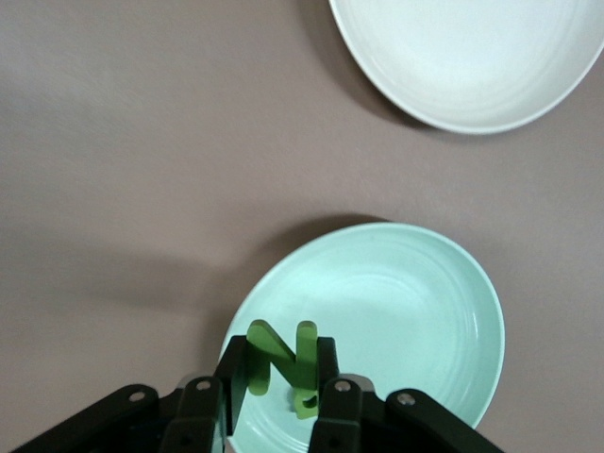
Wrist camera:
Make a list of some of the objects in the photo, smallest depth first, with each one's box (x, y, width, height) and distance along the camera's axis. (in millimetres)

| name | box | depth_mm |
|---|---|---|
| white plate | [330, 0, 274, 134] | 238 |
| mint green plate | [223, 223, 281, 230] | 258 |

